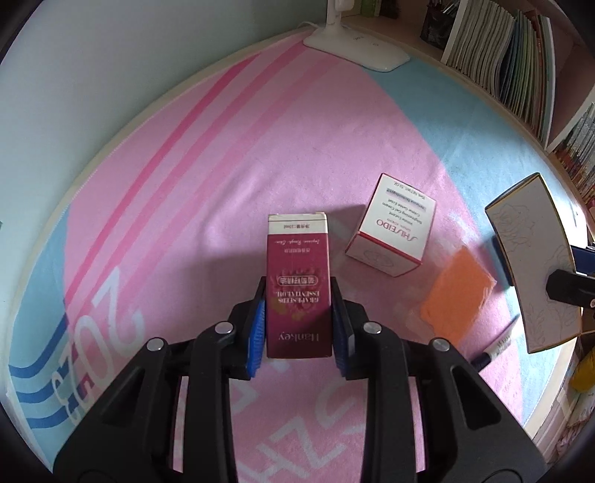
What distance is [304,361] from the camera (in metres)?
0.128

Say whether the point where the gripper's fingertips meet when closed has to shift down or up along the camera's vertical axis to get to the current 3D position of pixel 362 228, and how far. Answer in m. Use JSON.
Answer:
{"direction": "up", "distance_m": 0.037}

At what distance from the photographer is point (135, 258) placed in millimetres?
154

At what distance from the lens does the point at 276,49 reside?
26.8 cm

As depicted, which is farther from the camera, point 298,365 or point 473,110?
point 473,110

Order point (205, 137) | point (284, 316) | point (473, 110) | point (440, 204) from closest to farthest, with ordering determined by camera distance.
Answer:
1. point (284, 316)
2. point (440, 204)
3. point (205, 137)
4. point (473, 110)

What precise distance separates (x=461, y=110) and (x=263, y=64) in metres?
0.272

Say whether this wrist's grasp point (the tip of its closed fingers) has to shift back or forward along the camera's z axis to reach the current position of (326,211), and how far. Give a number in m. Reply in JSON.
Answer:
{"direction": "forward", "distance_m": 0.034}

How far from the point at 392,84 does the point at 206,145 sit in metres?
0.232

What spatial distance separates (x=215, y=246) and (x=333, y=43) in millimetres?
335

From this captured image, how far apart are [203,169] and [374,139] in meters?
0.155

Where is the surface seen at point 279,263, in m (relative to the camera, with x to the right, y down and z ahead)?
(-0.009, 0.014, 0.105)

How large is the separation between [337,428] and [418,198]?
0.156 metres

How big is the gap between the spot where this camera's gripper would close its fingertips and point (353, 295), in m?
0.038

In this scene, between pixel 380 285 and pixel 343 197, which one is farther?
pixel 343 197

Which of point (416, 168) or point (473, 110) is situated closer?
point (416, 168)

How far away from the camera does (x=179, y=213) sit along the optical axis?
168 millimetres

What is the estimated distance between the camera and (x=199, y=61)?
0.253 metres

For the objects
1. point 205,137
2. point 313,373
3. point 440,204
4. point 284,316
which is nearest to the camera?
point 284,316

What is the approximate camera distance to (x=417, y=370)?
0.063m

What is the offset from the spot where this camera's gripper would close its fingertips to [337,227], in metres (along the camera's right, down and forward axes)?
(0.027, -0.039, 0.030)

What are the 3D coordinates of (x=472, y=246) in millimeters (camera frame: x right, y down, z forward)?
(144, 11, 151)

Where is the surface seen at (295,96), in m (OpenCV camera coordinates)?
(-0.003, -0.145, 0.216)

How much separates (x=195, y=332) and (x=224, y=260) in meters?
0.055

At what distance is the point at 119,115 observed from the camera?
21.3 centimetres

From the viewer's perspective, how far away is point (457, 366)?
5.2cm

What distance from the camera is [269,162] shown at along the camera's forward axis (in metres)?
0.182
